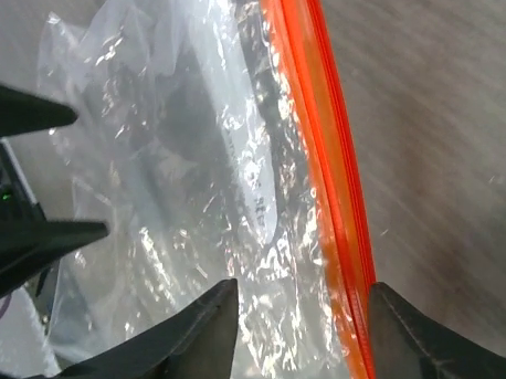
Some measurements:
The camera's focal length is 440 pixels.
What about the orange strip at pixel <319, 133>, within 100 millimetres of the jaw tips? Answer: yes
